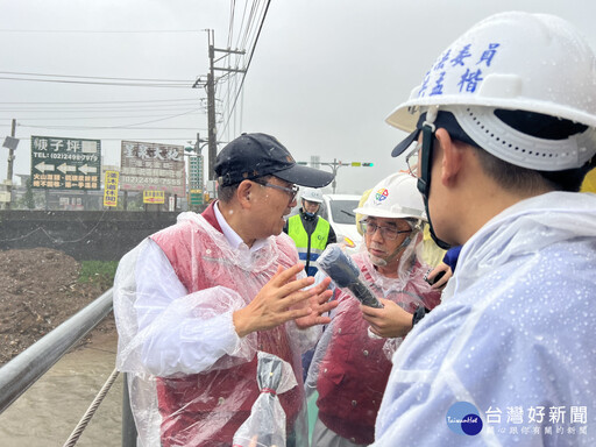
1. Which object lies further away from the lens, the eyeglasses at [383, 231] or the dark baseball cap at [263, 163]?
The eyeglasses
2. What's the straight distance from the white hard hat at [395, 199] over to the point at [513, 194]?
Approximately 0.74 m
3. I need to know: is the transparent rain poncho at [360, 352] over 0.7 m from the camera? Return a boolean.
True
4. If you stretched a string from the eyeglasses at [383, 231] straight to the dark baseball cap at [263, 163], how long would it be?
Approximately 0.46 m
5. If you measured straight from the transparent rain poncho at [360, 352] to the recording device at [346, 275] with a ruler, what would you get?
Approximately 0.35 m
